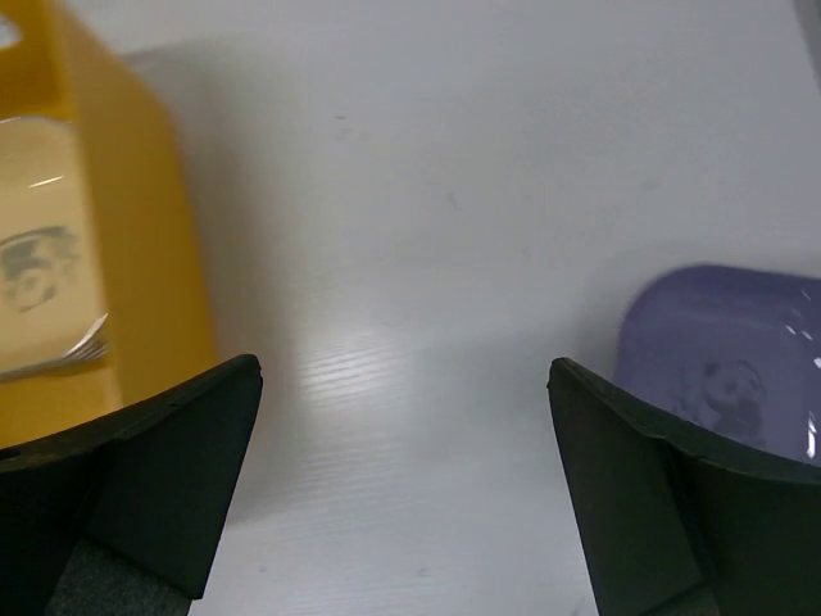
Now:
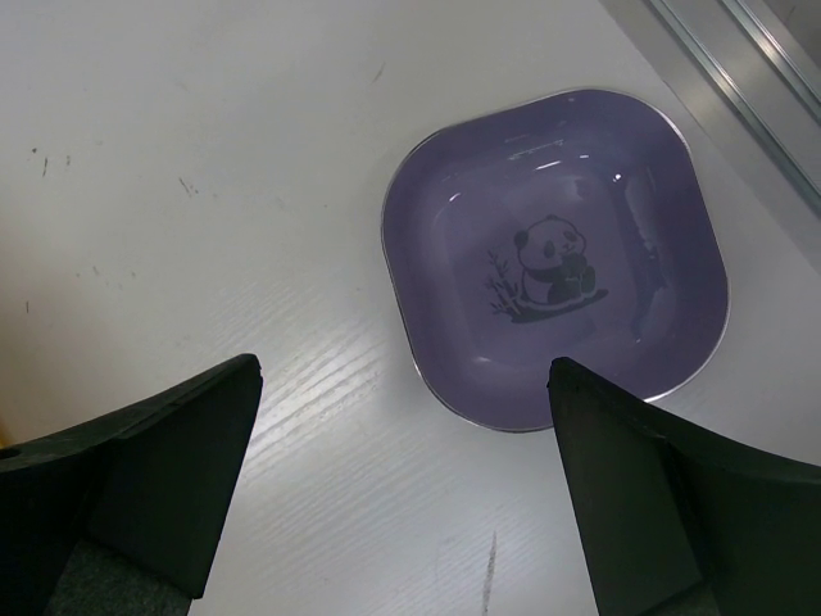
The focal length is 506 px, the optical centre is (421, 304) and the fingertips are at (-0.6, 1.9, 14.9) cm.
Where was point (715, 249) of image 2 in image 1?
out of view
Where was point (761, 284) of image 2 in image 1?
out of view
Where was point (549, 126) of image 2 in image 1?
[787, 296]
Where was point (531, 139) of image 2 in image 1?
[765, 298]
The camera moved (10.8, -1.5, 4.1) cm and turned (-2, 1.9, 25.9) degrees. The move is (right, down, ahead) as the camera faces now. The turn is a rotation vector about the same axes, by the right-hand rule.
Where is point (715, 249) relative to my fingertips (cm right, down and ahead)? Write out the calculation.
In image 1: out of view, so can't triangulate
Depth: about 22.1 cm
Right of the camera: about 13.0 cm
Down from the camera: about -2.4 cm
From the fingertips = (right, down, depth) - fingertips = (13.0, -2.4, 22.1) - (-0.6, 1.9, 14.9) = (13.6, -4.3, 7.2) cm
If I closed now, would that point be between the fingertips? no
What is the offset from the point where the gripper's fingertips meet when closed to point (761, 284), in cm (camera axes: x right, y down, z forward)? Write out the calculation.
In image 1: out of view, so can't triangulate
Depth: about 25.0 cm
Right of the camera: about 17.0 cm
Down from the camera: about -1.0 cm
From the fingertips = (right, down, depth) - fingertips = (17.0, -1.0, 25.0) - (-0.6, 1.9, 14.9) = (17.6, -2.9, 10.1) cm
If I closed now, would that point be between the fingertips? no
